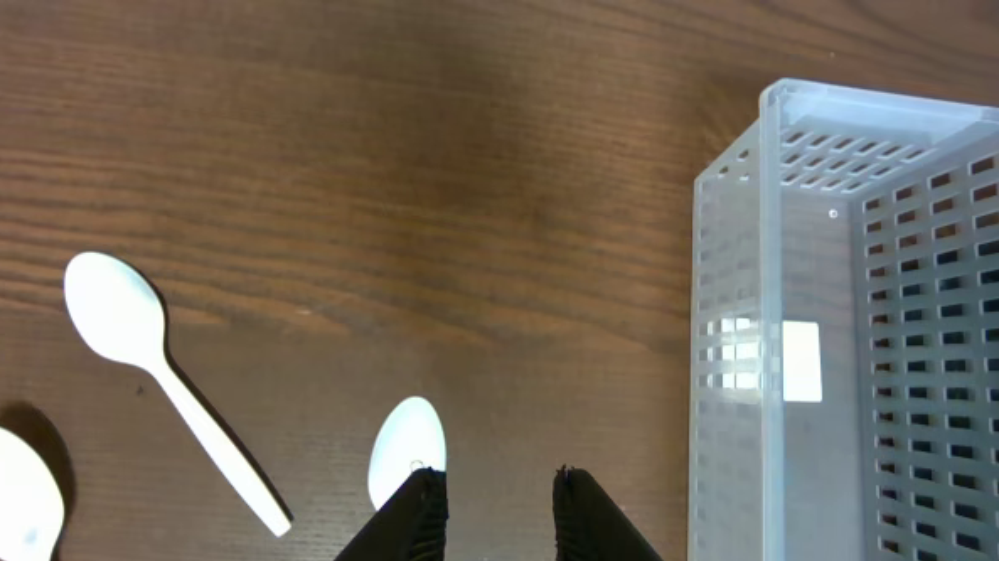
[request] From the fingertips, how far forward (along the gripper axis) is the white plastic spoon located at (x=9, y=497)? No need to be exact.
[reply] 11 cm.
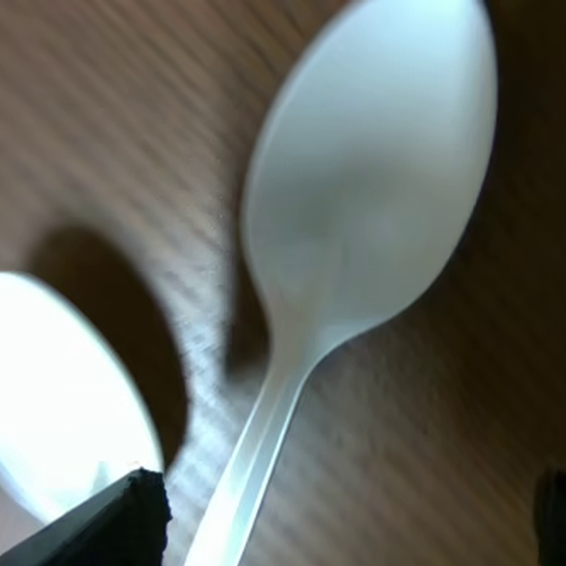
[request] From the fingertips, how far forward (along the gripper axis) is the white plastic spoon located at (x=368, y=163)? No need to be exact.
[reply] 2 cm.
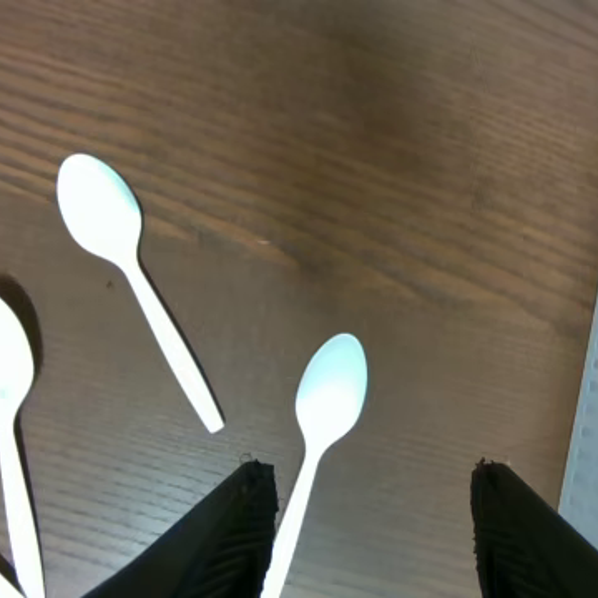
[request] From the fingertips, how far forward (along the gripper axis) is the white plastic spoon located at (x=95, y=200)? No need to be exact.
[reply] 21 cm.
